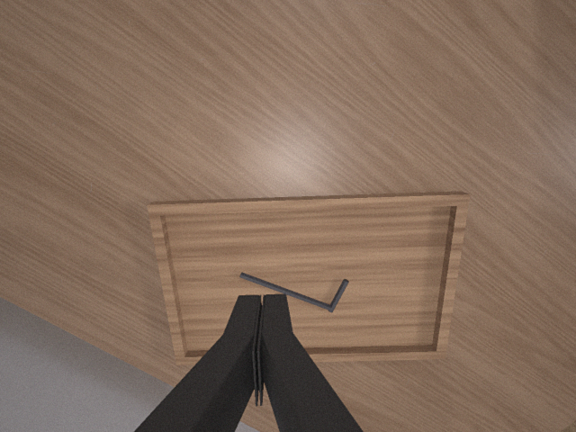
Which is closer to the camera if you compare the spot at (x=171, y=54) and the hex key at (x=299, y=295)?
That would be the spot at (x=171, y=54).
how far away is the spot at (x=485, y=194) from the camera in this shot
Somewhere near 8.1 in.
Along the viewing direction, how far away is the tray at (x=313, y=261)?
Approximately 8.6 in.
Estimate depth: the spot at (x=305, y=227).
8.3 in from the camera.
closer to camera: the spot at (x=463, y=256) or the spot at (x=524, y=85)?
It looks like the spot at (x=524, y=85) is nearer.
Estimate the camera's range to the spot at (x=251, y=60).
Approximately 7.2 in.
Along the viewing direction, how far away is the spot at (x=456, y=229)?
Roughly 8.0 in from the viewpoint.
